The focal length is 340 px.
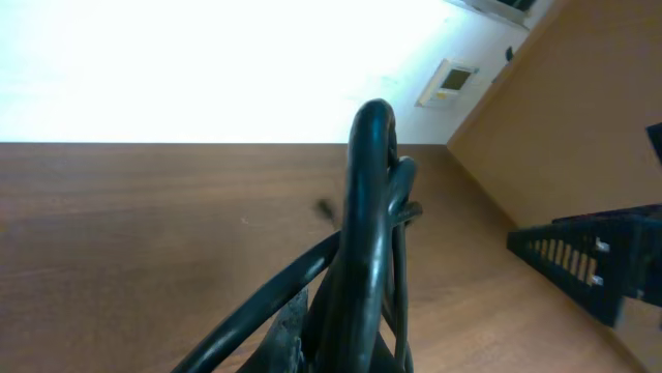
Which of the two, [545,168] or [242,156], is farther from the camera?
[545,168]

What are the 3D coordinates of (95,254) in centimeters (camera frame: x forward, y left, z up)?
(43.7, 31.0, -8.8)

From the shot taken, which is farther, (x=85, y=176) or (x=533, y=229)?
(x=85, y=176)

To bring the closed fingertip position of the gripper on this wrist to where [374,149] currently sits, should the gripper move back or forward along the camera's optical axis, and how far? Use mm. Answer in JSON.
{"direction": "back", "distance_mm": 21}

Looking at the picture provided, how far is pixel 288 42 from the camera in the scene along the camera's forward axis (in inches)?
22.75

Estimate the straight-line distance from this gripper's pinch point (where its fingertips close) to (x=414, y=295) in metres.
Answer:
0.540

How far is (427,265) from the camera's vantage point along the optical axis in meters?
0.656

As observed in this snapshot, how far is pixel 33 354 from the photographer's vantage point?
13.60 inches

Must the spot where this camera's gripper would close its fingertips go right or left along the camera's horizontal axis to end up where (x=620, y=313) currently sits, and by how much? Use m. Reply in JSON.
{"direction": "right", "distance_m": 0.167}

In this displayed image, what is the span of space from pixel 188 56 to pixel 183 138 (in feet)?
0.542

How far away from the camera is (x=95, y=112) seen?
0.524 m

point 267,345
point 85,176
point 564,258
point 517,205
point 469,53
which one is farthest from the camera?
point 517,205

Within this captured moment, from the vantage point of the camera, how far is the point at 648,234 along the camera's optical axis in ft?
0.606

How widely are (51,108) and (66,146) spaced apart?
0.220ft

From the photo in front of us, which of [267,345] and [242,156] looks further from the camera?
[242,156]

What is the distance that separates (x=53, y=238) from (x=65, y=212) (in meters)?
0.043

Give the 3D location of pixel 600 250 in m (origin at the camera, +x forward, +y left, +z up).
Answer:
(0.205, -0.166, -0.039)

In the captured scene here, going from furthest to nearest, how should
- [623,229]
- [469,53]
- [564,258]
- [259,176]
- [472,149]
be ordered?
[472,149] → [469,53] → [259,176] → [564,258] → [623,229]

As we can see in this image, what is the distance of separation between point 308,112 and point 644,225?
23.75 inches

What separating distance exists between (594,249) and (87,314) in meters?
0.495

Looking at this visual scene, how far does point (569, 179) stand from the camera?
0.793 meters

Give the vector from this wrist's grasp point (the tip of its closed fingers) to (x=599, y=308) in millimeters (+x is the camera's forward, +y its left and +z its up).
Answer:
(105, -162, -39)

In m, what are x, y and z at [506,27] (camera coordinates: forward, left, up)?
(0.785, -0.412, 0.376)

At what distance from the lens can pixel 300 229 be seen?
59.7 cm

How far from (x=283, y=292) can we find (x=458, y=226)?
76.9 cm

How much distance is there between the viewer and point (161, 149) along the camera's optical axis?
604 millimetres

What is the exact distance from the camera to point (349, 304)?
65 mm
